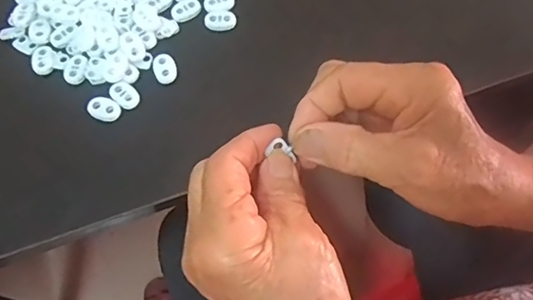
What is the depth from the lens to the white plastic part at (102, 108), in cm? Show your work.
Edges: (86, 109), (121, 109)
Physical size across the line of sight ≈ 2.3 cm
Size in pixels = 121 - 86 = 35 px
Focal length ≈ 490 px
Distance from the camera = focal length · physical size / size in pixels = 490 · 2.3 / 35 = 32.2 cm
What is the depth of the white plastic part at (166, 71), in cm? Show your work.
Edges: (164, 53), (164, 84)
Physical size across the line of sight ≈ 2.2 cm
Size in pixels = 84 - 53 = 31 px
Distance from the camera = focal length · physical size / size in pixels = 490 · 2.2 / 31 = 34.8 cm
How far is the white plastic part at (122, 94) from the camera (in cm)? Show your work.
Edges: (112, 84), (136, 106)
Physical size across the line of sight ≈ 2.2 cm
Size in pixels = √((136 - 112)² + (106 - 84)²) = 33 px
Distance from the camera = focal length · physical size / size in pixels = 490 · 2.2 / 33 = 32.7 cm
